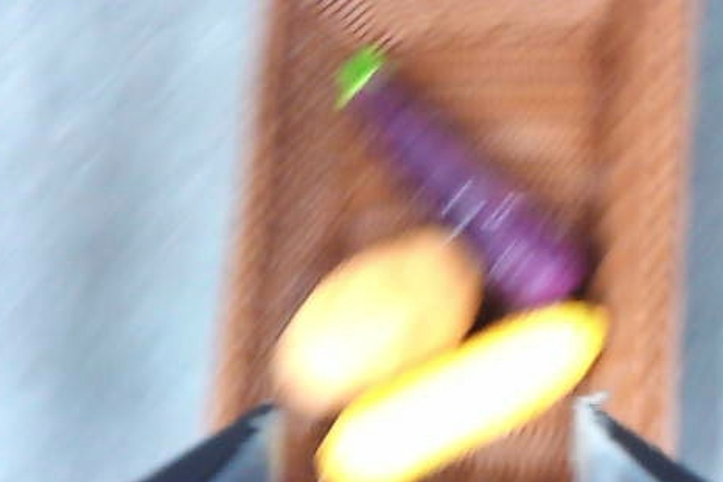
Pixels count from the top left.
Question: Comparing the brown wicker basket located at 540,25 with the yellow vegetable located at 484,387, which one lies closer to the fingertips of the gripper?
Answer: the yellow vegetable

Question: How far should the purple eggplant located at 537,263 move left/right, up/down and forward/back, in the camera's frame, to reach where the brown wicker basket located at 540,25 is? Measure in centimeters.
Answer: right 0.9 cm, then up 12.0 cm, then forward 5.8 cm

